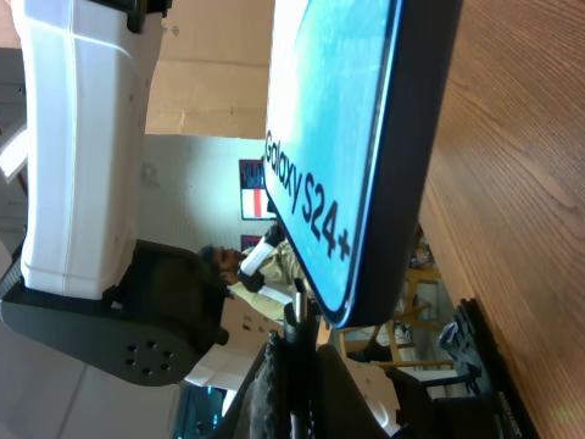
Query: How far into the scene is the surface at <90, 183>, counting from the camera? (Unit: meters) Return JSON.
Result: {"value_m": 0.23}
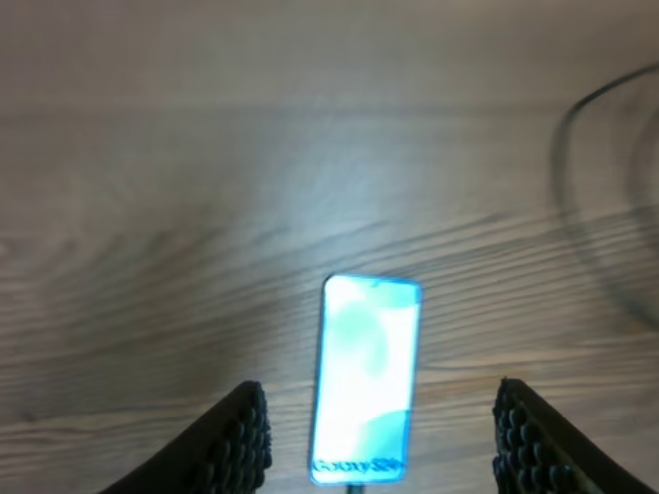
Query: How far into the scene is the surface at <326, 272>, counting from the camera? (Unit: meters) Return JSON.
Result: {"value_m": 0.35}
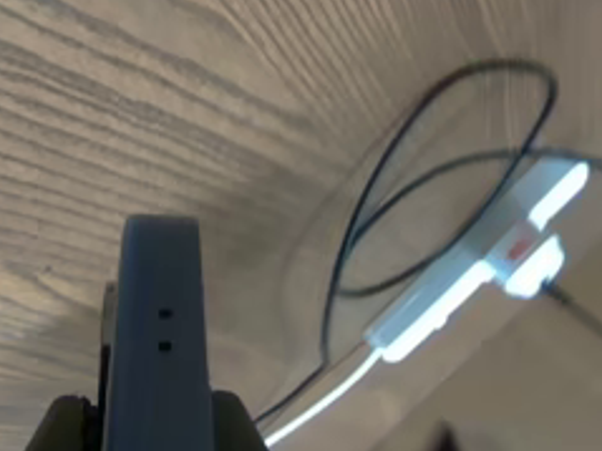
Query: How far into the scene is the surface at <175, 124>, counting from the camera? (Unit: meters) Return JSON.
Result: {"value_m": 0.31}
